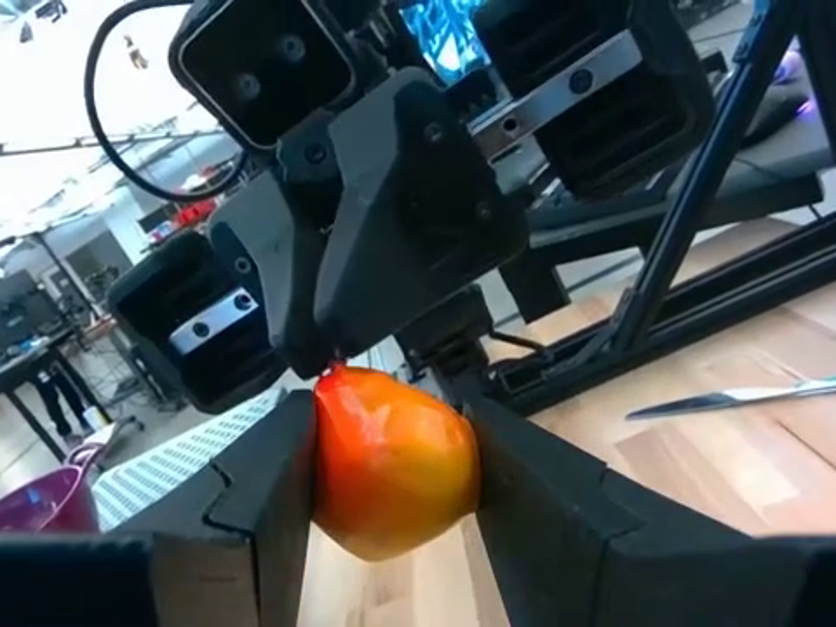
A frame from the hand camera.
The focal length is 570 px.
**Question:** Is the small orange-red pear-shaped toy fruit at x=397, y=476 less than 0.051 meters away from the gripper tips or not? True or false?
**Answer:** True.

